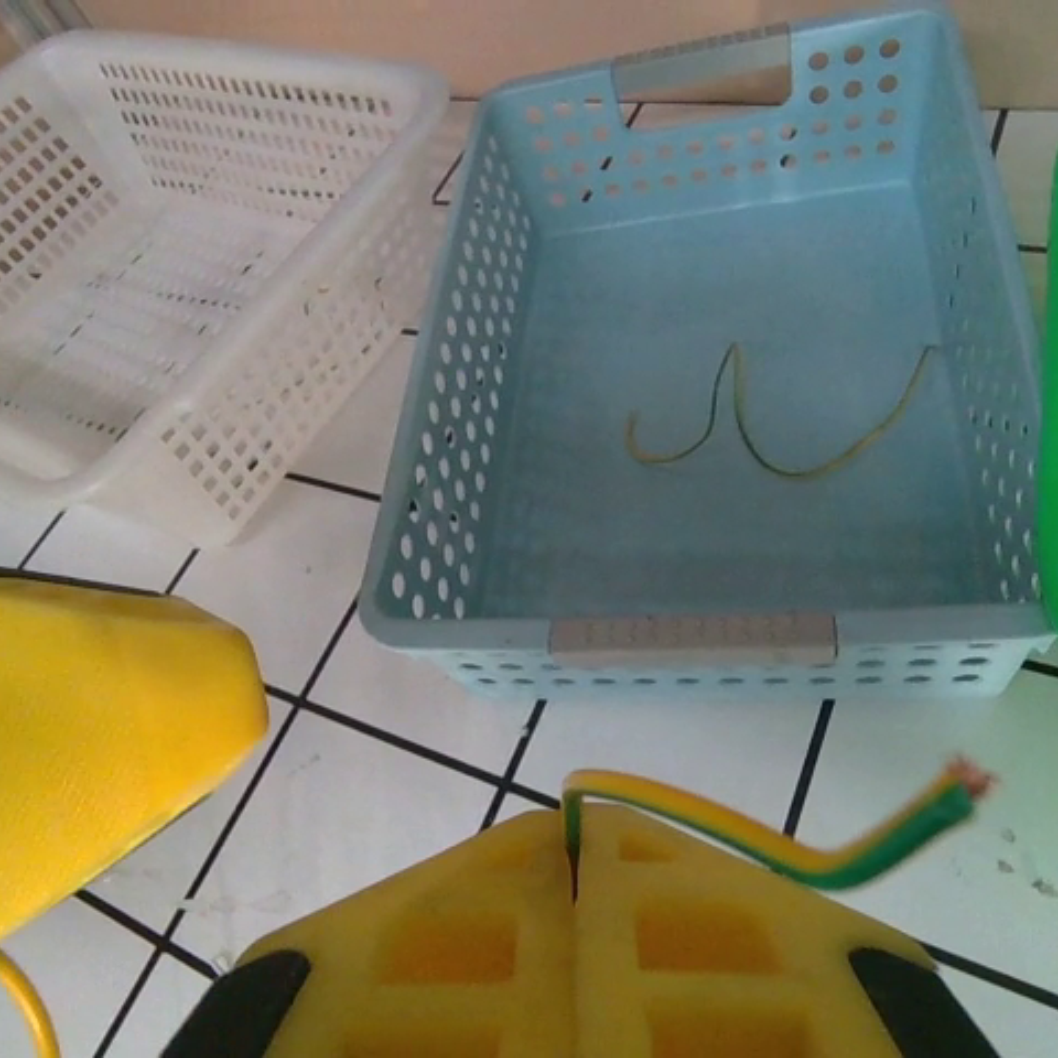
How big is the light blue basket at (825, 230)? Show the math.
Real span ≈ 20.7 cm
Edge pixels: (412, 373), (1035, 349)
Span in the image = √((1035 - 412)² + (373 - 349)²) = 623 px
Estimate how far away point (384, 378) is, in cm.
44.4
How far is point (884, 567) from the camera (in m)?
0.32
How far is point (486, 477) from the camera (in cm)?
37.2
